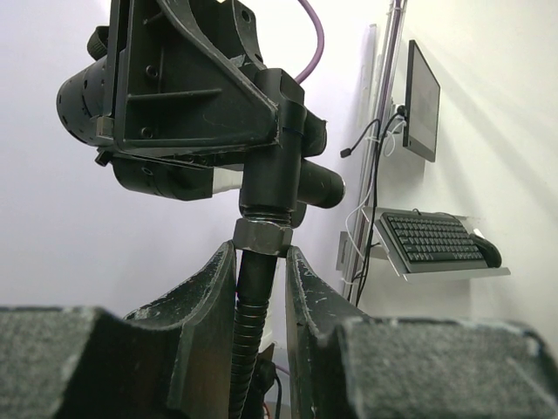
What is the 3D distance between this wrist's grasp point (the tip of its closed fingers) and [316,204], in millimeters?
41

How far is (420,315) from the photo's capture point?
100.9 centimetres

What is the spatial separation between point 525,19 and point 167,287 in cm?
119.1

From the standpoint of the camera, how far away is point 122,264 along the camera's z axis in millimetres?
810

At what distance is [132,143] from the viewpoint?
0.157 m

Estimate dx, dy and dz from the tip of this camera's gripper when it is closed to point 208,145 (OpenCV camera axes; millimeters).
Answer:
(-23, -46, -4)

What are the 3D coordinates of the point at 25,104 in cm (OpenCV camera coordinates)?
(-55.8, -23.8, 74.7)

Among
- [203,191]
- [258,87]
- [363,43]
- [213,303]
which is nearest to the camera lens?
[213,303]

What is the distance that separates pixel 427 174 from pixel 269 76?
3.051 ft

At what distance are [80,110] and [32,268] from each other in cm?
73.7

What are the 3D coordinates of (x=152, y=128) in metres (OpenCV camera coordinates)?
(-0.062, -0.041, 0.167)

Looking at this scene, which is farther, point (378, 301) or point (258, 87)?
point (378, 301)

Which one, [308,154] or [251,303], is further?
[308,154]

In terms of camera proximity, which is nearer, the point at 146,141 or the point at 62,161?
the point at 146,141

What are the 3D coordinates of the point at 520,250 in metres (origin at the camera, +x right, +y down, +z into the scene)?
(0.733, 0.116, 1.017)

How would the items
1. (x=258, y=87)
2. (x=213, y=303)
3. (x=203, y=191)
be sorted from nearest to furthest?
1. (x=213, y=303)
2. (x=258, y=87)
3. (x=203, y=191)

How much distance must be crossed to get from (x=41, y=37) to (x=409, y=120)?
805 millimetres

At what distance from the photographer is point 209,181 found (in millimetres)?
309

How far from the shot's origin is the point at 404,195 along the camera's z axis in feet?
3.152

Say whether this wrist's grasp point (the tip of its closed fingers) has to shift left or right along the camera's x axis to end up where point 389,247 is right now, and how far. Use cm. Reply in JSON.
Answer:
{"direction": "right", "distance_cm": 23.4}

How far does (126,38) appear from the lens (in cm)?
17.0

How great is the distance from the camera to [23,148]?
2.484 feet

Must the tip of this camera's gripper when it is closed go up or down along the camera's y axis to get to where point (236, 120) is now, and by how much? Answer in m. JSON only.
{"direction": "up", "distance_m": 0.054}

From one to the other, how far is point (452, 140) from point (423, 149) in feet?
0.770

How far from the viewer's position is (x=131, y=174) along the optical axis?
0.994 ft

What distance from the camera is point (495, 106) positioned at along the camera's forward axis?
95.4 cm

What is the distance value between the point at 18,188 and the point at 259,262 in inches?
34.24
